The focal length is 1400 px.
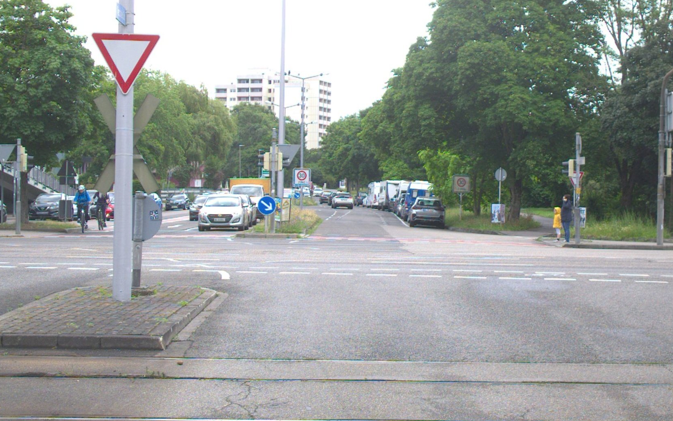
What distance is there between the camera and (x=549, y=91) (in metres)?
64.2

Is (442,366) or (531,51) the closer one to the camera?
(442,366)

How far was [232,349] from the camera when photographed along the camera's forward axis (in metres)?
13.7

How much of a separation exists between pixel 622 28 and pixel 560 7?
4.52 meters

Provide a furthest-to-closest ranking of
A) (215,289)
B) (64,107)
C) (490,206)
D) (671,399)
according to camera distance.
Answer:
(490,206) > (64,107) > (215,289) > (671,399)

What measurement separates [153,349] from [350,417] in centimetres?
406

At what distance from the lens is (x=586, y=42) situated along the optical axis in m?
65.1

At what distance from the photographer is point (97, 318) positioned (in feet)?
49.5

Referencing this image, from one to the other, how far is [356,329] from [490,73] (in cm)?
5042

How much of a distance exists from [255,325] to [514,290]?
563 cm

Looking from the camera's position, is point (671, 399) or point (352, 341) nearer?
point (671, 399)

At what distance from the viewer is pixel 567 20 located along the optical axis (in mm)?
68835

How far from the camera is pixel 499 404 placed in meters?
10.5

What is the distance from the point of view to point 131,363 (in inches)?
492

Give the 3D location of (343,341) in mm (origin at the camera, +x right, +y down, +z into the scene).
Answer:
(71, 1320, 14173)

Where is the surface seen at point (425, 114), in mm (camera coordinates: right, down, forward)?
(4292, -4582, 67135)

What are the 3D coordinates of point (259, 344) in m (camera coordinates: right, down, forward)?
(-0.76, 1.33, 13.88)

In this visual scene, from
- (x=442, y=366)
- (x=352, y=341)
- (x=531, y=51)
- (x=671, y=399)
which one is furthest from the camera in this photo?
(x=531, y=51)

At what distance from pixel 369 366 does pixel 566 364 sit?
1877 millimetres

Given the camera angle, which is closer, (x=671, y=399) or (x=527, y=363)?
(x=671, y=399)

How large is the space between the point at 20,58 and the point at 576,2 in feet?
92.0

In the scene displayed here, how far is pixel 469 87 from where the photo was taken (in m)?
65.1

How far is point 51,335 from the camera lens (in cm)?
1353
